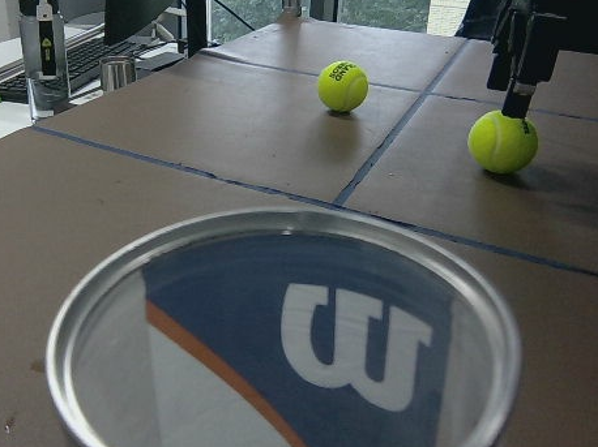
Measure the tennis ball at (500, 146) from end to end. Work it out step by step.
Actual span ~ 5.7 cm
Opposite edges: (493, 171), (510, 117)
Span in the image = sqrt((510 - 493)**2 + (171 - 117)**2) = 57 px
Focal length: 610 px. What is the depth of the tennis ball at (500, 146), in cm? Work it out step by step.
Distance from the camera = focal length * actual span / span in the image = 610 * 5.7 / 57 = 61.0 cm
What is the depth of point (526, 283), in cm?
47.0
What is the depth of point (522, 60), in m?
0.548
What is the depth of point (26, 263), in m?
0.484
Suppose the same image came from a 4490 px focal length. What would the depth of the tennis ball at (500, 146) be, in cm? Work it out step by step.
Distance from the camera = focal length * actual span / span in the image = 4490 * 5.7 / 57 = 449.0 cm
